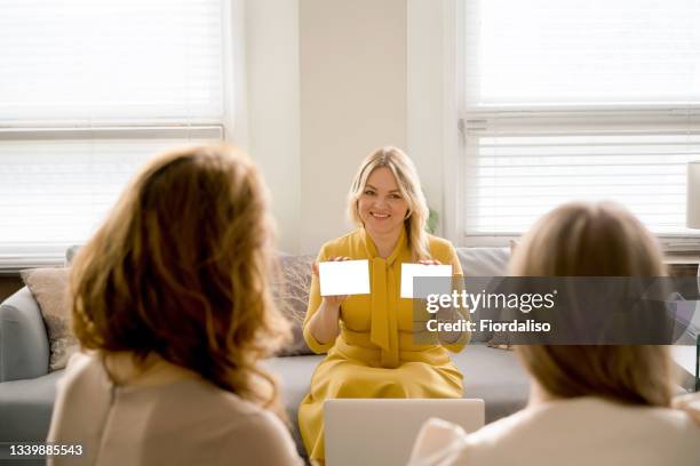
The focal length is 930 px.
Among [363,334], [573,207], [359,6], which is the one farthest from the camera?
[359,6]

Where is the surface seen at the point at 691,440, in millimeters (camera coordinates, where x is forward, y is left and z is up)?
(1194, -436, -265)

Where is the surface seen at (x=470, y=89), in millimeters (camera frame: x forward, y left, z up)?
(4633, -598, 711)

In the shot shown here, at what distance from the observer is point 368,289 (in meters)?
3.23

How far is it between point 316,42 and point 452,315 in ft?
5.36

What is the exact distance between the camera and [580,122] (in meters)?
4.64

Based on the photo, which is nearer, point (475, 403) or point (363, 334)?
point (475, 403)

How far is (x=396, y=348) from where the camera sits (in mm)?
3285

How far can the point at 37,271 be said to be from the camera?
12.9 feet

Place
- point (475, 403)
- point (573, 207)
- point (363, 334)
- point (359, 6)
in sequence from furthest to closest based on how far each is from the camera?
point (359, 6) → point (363, 334) → point (475, 403) → point (573, 207)

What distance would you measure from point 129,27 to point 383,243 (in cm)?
199

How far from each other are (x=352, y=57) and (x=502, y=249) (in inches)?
44.3

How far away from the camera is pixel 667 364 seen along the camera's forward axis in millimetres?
1223

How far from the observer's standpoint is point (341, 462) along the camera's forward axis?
2.48 m

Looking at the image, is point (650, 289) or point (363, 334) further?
point (363, 334)

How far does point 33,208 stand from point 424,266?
239cm

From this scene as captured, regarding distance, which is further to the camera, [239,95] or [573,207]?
[239,95]

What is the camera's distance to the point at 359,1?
170 inches

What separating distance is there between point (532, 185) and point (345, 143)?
99cm

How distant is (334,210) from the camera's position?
443cm

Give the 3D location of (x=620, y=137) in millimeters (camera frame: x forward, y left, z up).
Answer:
(4660, -1348, 476)

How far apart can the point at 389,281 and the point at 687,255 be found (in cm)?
203

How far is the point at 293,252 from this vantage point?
4645mm
